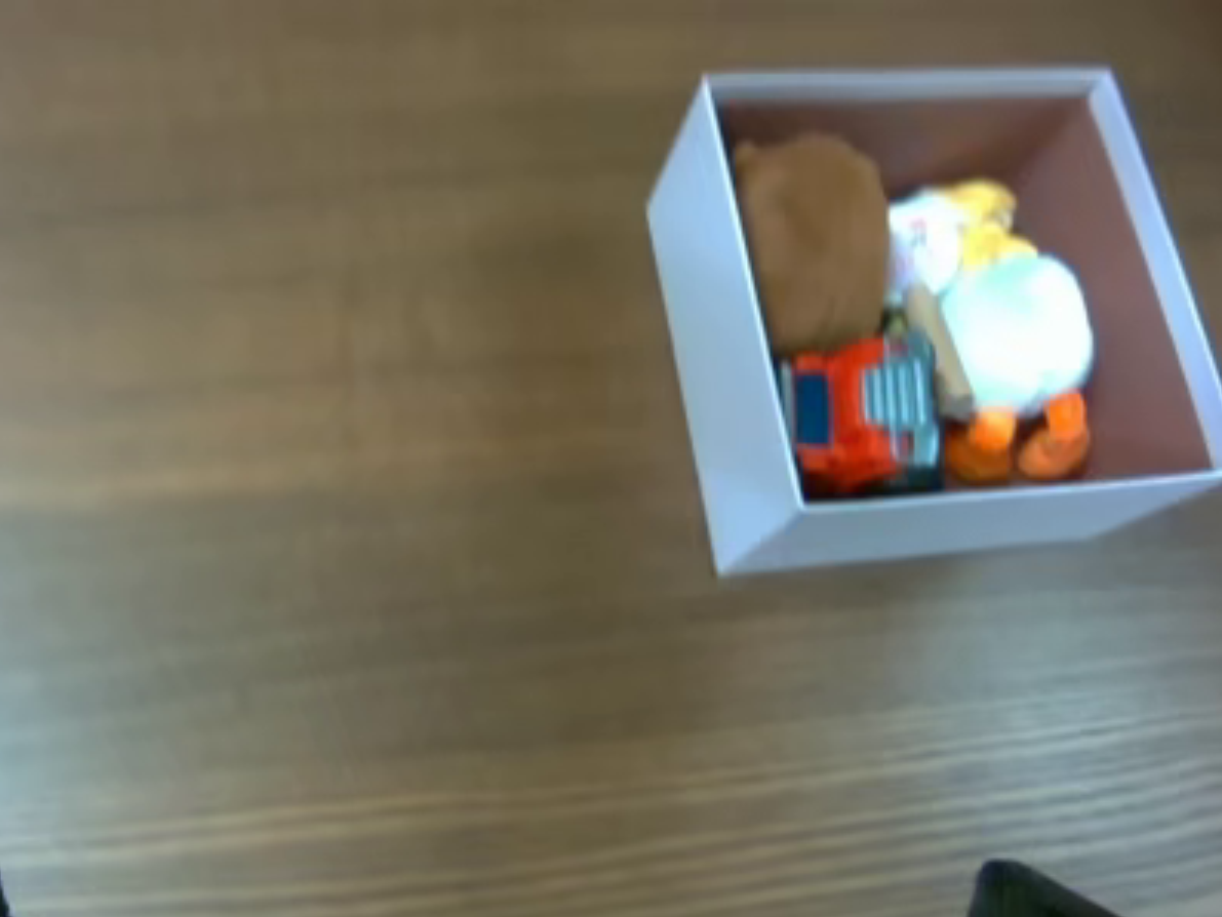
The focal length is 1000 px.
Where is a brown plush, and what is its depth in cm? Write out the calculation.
Pixel: (807, 180)
Edges: (803, 135), (830, 349)
Apparent size = √((830 − 803)² + (349 − 135)²) = 216 px
Actual size ≈ 8.9 cm
Depth = focal length × actual size / apparent size = 1000 × 8.9 / 216 = 41.2 cm
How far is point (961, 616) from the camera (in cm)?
45.4
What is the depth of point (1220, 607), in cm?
46.9
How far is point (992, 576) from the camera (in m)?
0.46
